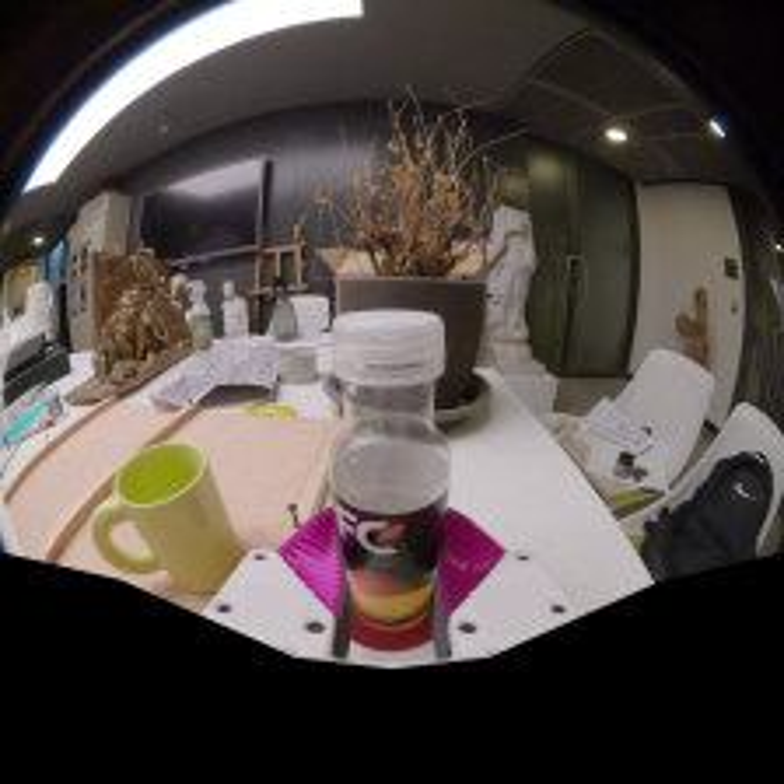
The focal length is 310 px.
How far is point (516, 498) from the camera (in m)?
0.29
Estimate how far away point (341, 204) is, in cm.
217.9
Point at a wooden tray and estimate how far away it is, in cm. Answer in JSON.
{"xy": [264, 467], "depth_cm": 32.5}
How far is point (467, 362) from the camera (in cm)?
43.3
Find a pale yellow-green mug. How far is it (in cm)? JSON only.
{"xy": [190, 540], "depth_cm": 14.3}
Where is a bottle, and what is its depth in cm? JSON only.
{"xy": [390, 460], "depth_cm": 9.8}
